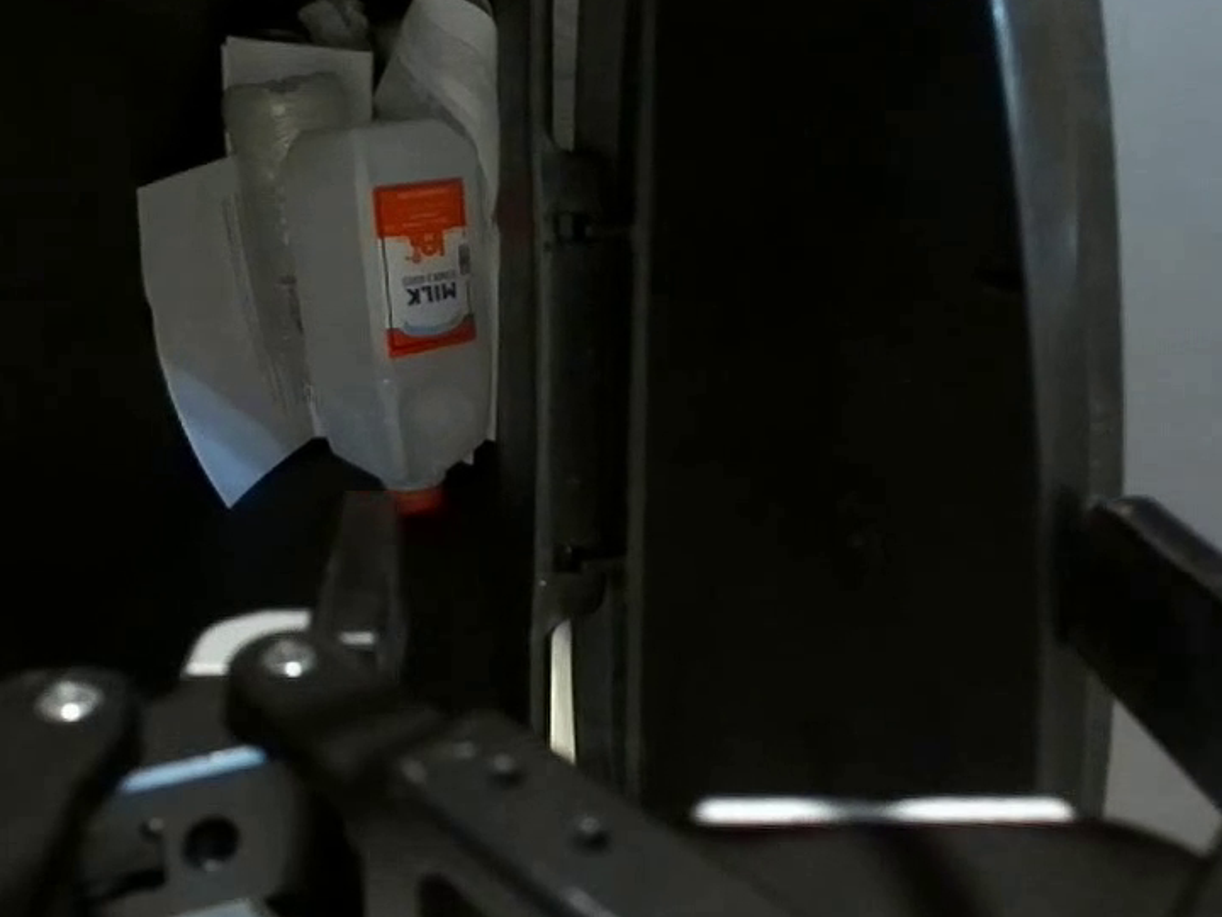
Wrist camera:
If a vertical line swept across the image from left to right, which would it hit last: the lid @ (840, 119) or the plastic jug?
the lid
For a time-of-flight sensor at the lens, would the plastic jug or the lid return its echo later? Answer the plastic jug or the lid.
the plastic jug
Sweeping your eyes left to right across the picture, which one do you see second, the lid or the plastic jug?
the lid
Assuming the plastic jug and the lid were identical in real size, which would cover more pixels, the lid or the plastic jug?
the lid
